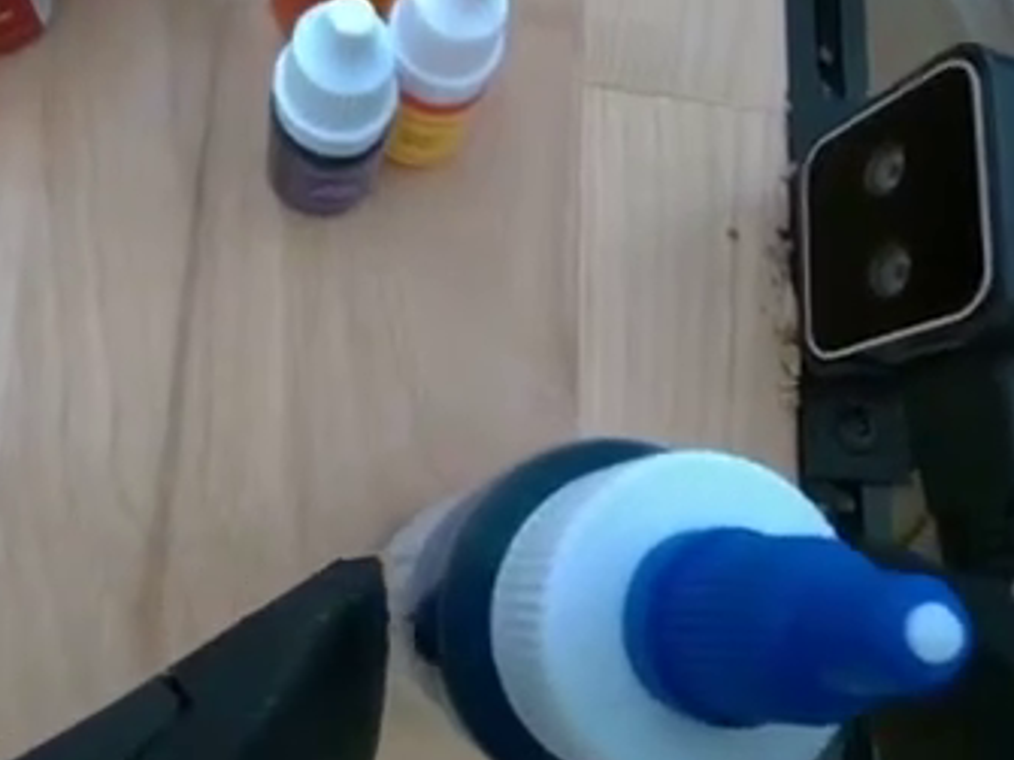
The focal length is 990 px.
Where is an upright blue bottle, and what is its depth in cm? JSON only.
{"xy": [670, 628], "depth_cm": 6.6}
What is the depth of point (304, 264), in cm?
16.7
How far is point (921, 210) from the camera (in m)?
0.156
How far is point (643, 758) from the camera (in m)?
0.070
